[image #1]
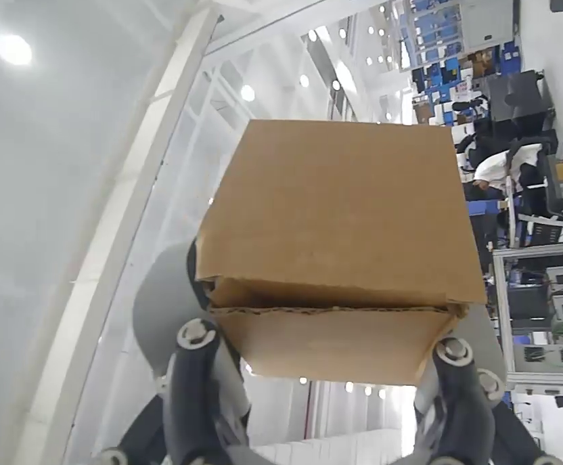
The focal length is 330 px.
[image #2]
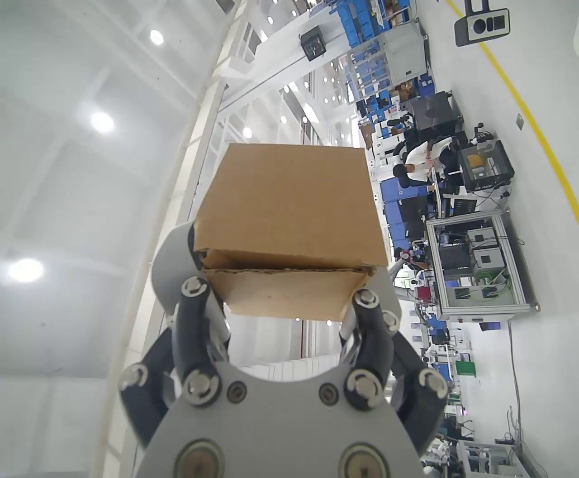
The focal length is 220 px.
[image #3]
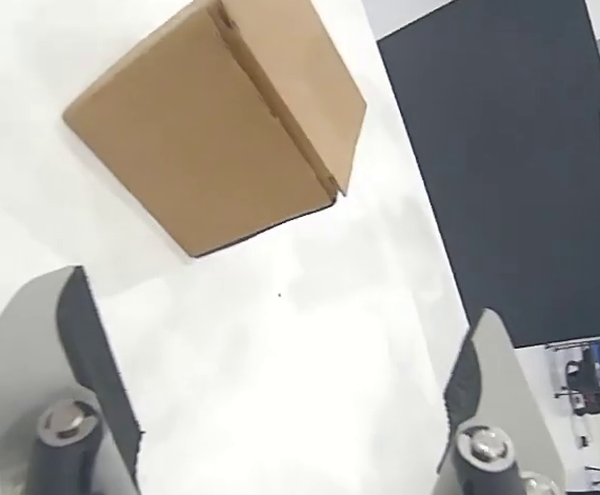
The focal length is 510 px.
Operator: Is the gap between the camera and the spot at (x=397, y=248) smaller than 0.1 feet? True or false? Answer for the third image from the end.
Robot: false
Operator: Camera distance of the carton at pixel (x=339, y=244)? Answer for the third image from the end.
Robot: 0.3 feet
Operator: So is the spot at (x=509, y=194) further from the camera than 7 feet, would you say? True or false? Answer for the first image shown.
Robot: true
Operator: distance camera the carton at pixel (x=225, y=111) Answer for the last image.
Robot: 0.6 feet
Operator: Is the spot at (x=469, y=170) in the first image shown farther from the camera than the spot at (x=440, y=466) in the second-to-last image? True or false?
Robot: true
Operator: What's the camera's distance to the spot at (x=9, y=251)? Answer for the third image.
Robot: 0.6 feet
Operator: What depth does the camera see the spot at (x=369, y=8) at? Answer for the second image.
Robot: 15.8 feet
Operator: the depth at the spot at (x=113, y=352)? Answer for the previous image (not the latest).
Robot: 13.8 feet
